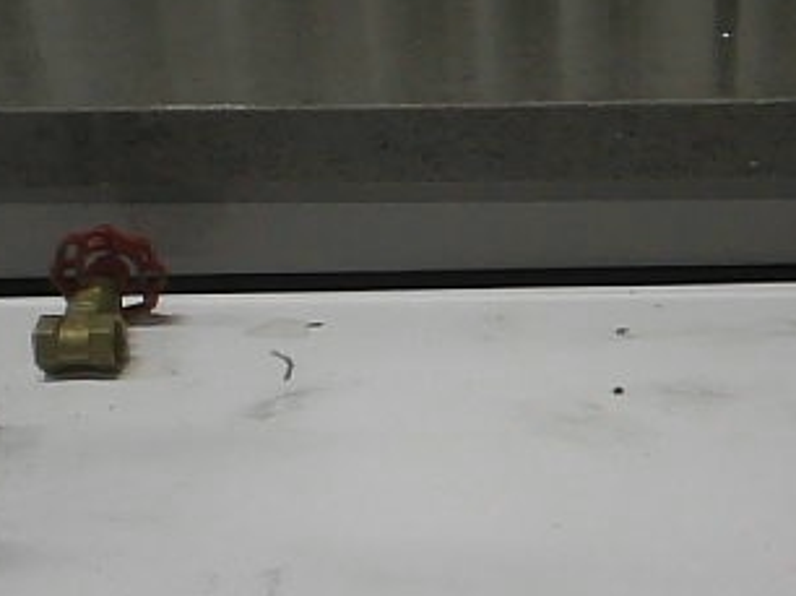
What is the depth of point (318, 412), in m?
0.535
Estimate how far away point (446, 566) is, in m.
0.428
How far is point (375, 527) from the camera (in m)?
0.453
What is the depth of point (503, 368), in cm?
57.8
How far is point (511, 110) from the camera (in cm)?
62.1
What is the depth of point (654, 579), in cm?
42.0
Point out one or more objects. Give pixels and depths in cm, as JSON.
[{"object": "grey stone counter slab", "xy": [688, 68], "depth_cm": 124.2}, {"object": "brass valve red handwheel", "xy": [107, 277], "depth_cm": 59.8}]
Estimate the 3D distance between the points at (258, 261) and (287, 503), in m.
0.227
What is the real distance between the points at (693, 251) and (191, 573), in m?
0.333
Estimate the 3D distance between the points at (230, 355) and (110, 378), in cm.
5.4
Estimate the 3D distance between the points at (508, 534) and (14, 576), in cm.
16.6
